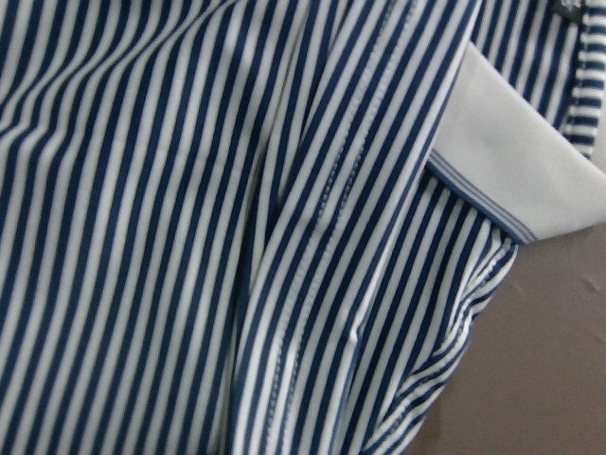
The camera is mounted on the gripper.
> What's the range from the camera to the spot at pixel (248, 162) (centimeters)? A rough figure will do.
It's 15cm away.
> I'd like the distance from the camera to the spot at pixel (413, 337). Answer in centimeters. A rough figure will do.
Looks like 16cm.
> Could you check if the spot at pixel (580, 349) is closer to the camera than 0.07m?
No
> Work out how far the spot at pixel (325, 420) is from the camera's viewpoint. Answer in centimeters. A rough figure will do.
Depth: 15cm.
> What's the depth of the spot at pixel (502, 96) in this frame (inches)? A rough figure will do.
6in from the camera.
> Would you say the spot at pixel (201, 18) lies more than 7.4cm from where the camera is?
Yes
